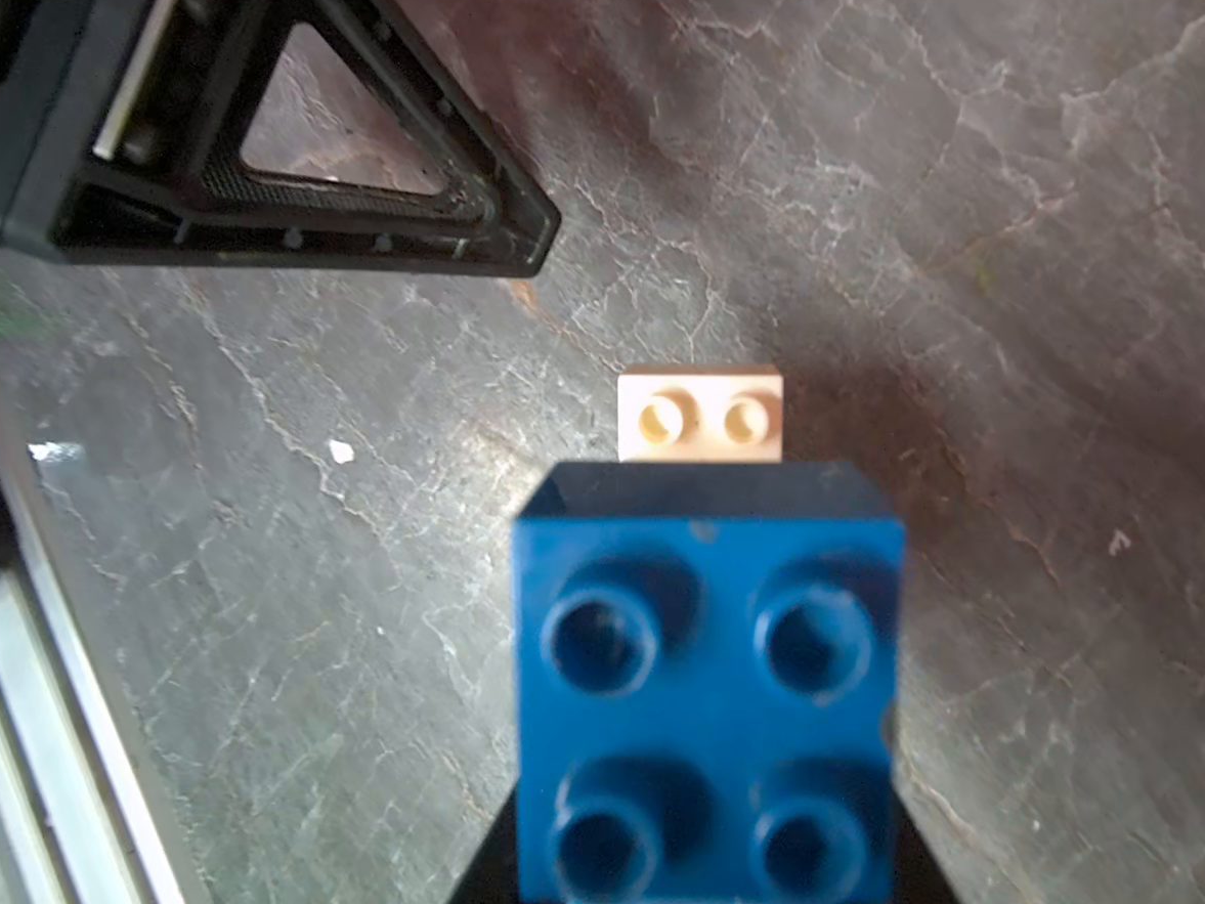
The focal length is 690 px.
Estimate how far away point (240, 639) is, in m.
0.222
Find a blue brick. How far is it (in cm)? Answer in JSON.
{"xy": [741, 705], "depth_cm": 5.8}
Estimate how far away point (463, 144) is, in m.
0.134
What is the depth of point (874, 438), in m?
0.178
